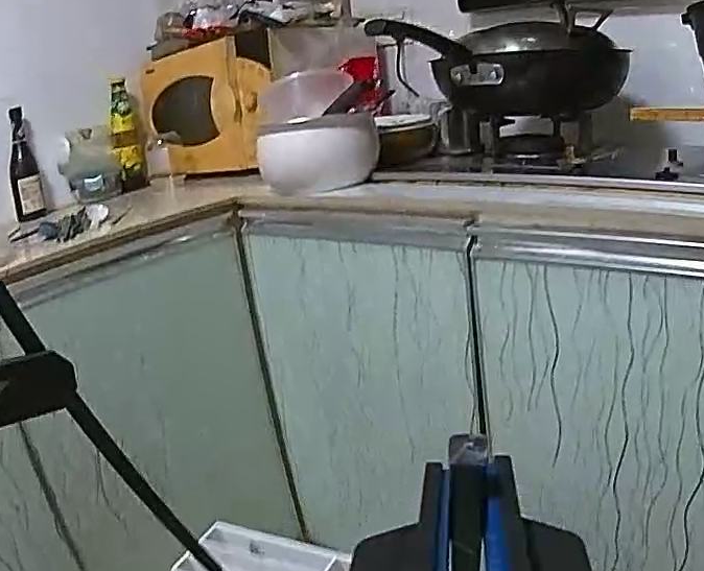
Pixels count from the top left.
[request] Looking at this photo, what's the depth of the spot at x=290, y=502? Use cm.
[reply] Looks like 121 cm.
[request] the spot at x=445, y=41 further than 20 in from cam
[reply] Yes.
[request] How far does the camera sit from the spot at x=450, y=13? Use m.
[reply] The depth is 1.31 m.
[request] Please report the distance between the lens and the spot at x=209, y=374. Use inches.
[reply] Looks like 41 in.
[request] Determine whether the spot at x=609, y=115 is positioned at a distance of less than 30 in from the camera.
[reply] No.
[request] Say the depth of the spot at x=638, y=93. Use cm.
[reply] Around 108 cm.
